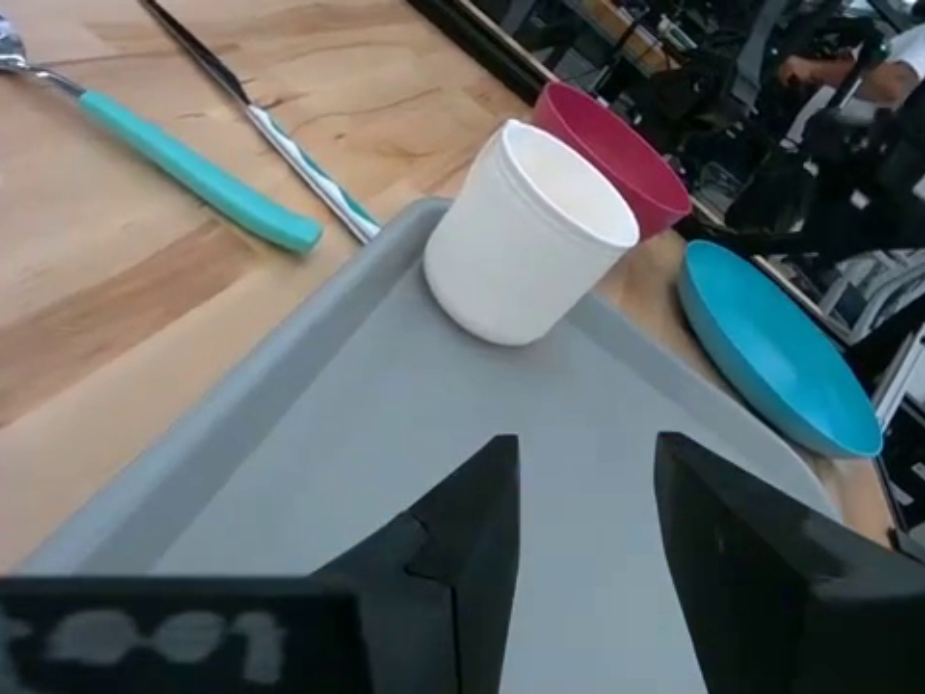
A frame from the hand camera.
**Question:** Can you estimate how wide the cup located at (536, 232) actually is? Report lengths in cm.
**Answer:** 11.0 cm

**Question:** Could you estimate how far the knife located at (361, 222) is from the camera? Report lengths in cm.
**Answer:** 32.9 cm

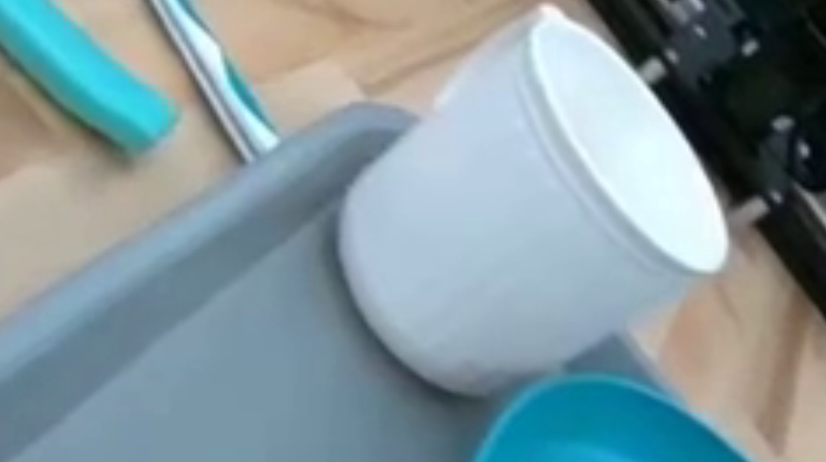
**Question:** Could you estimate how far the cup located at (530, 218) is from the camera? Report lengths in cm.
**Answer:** 29.4 cm

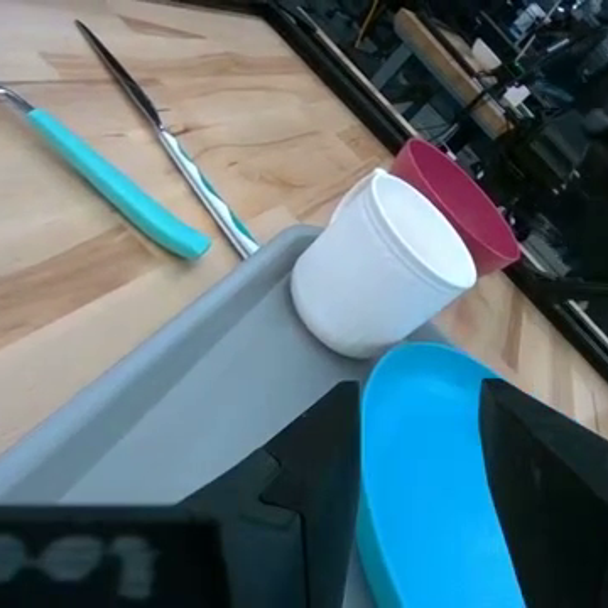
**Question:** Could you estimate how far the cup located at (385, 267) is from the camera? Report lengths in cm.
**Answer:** 29.4 cm

